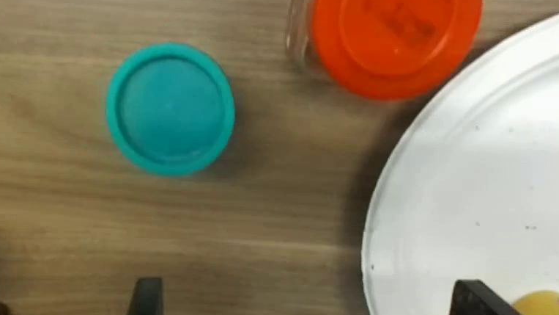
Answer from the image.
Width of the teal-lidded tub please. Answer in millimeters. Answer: About 50 mm across.
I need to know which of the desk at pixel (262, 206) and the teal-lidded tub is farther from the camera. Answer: The desk is more distant.
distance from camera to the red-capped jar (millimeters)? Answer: The depth is 141 mm.
